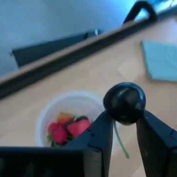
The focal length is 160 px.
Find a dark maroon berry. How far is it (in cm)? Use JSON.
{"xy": [124, 104], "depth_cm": 9.3}
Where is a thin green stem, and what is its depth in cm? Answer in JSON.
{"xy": [120, 142], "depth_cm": 31.3}
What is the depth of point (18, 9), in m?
1.30
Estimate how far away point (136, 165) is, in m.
0.31
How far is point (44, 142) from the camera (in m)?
0.20
